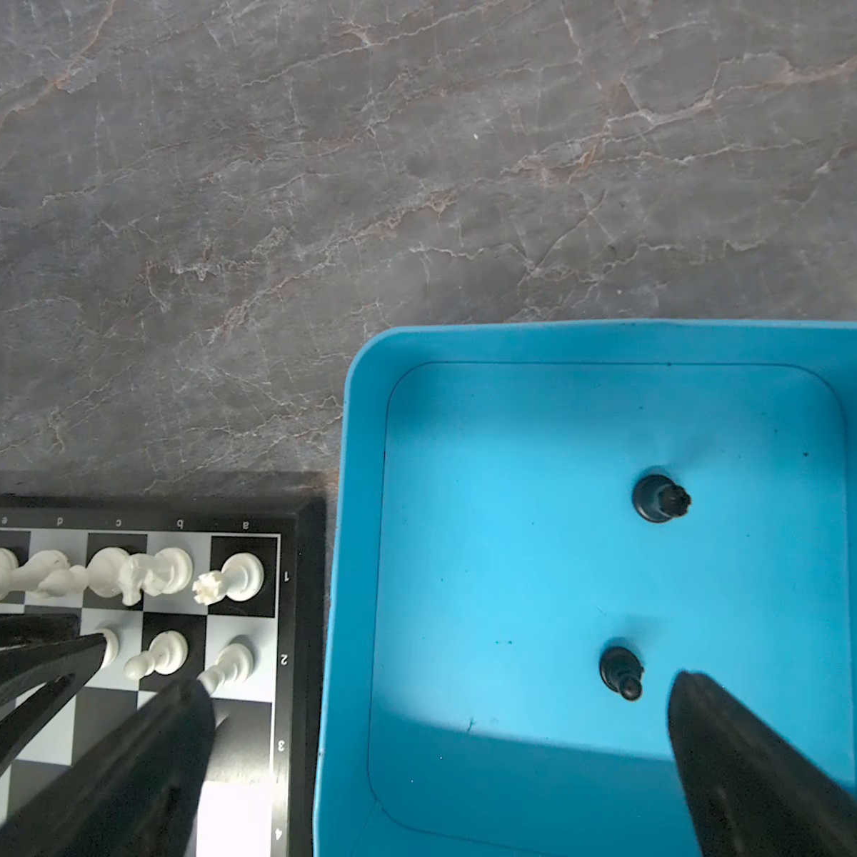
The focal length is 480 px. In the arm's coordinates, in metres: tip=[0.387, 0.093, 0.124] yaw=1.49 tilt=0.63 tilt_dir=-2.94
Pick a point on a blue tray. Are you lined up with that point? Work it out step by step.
Blue tray: at (808, 590)
Going straight down, the gripper lands at: (485, 589)
Offset right in the image ≈ 0.122 m
Offset up in the image ≈ 0.002 m
Image right, in the arm's axes = (cos(yaw), sin(yaw)) = (cos(1.49), sin(1.49)) = (0.081, 0.997)
Image up, in the arm's axes = (-sin(yaw), cos(yaw)) = (-0.997, 0.081)
Move = offset right × image right + offset up × image up = 0.122 × (0.081, 0.997) + 0.002 × (-0.997, 0.081) = (0.008, 0.122) m
New position = tip + move = (0.387, 0.093) + (0.008, 0.122) = (0.395, 0.215) m
Length of the move = √(0.008² + 0.122²) = 0.122 m
Lined up (within 0.02 m)? 0.122 ≥ 0.02, so no
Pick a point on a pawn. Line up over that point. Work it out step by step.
Pawn: at (165, 655)
Going straight down, the gripper lands at: (485, 589)
Offset right in the image ≈ -0.129 m
Offset up in the image ≈ -0.025 m
Image right, in the arm's axes = (cos(yaw), sin(yaw)) = (cos(1.49), sin(1.49)) = (0.081, 0.997)
Image up, in the arm's axes = (-sin(yaw), cos(yaw)) = (-0.997, 0.081)
Move = offset right × image right + offset up × image up = -0.129 × (0.081, 0.997) + (-0.025) × (-0.997, 0.081) = (0.014, -0.131) m
New position = tip + move = (0.387, 0.093) + (0.014, -0.131) = (0.401, -0.038) m
Length of the move = √(0.014² + (-0.131)²) = 0.132 m
Already lined up (within 0.02 m)? 0.132 ≥ 0.02, so no
